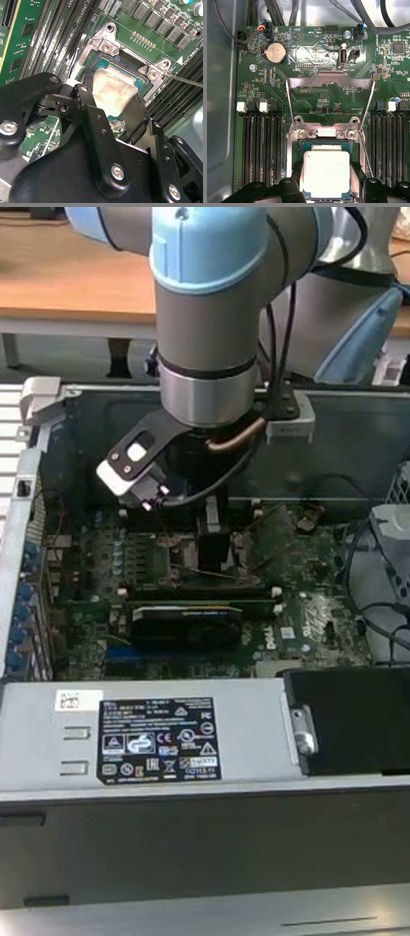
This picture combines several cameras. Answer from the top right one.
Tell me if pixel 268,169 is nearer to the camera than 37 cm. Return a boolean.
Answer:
True
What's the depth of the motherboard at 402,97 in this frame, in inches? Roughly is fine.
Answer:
It's 6 in away.
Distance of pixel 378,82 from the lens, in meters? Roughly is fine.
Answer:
0.16 m from the camera.
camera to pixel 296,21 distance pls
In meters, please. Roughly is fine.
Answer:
Looks like 0.19 m.
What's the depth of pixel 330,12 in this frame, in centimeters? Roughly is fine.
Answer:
Approximately 18 cm.
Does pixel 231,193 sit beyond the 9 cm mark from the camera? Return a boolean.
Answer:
True
